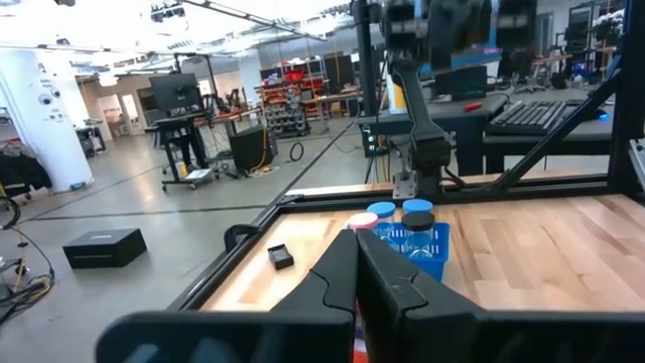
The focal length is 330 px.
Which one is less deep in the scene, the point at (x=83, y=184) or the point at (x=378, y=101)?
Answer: point at (x=378, y=101)
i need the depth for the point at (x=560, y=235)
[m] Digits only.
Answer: 0.53
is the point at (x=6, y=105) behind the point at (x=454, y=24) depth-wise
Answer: Yes
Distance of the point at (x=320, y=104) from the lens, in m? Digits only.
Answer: 5.72
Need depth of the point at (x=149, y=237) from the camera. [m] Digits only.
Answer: 3.03
